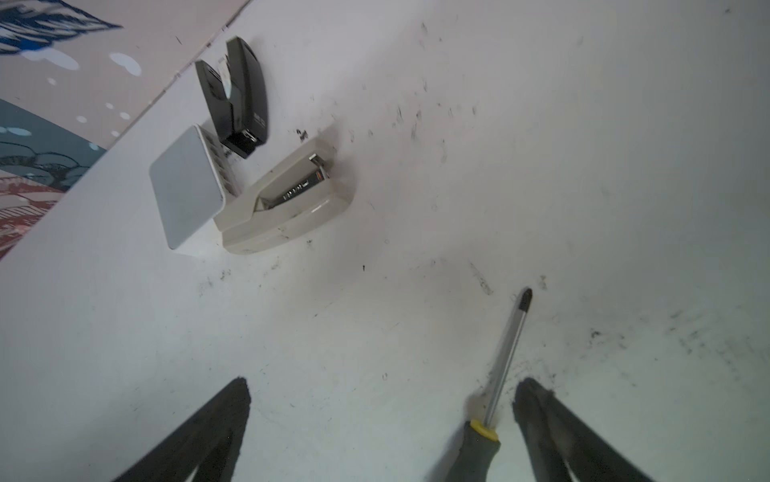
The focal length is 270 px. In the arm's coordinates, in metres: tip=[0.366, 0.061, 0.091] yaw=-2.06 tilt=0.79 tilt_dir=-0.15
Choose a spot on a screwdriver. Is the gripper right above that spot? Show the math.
Screwdriver: pixel (479, 447)
Where the gripper would land: (426, 360)
Error right in the picture ≈ 0.028 m
Error up in the picture ≈ -0.036 m
Picture right, in the arm's axes = (cos(yaw), sin(yaw)) = (cos(-2.06), sin(-2.06)) = (-0.470, -0.883)
Picture up, in the arm's axes = (-sin(yaw), cos(yaw)) = (0.883, -0.470)
Move = error right × picture right + error up × picture up = 0.028 × (-0.470, -0.883) + (-0.036) × (0.883, -0.470) = (-0.045, -0.008) m
New position = tip + move = (0.366, 0.061) + (-0.045, -0.008) = (0.321, 0.053) m
Length of the move = √((-0.045)² + (-0.008)²) = 0.046 m
Lined up (within 0.02 m)? 0.046 ≥ 0.02, so no
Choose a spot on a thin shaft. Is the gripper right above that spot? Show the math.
Thin shaft: pixel (522, 303)
Where the gripper would land: (426, 360)
Error right in the picture ≈ 0.059 m
Error up in the picture ≈ 0.032 m
Picture right, in the arm's axes = (cos(yaw), sin(yaw)) = (cos(-2.06), sin(-2.06)) = (-0.470, -0.883)
Picture up, in the arm's axes = (-sin(yaw), cos(yaw)) = (0.883, -0.470)
Move = error right × picture right + error up × picture up = 0.059 × (-0.470, -0.883) + 0.032 × (0.883, -0.470) = (0.001, -0.067) m
New position = tip + move = (0.366, 0.061) + (0.001, -0.067) = (0.367, -0.006) m
Length of the move = √(0.001² + (-0.067)²) = 0.067 m
Lined up (within 0.02 m)? 0.067 ≥ 0.02, so no
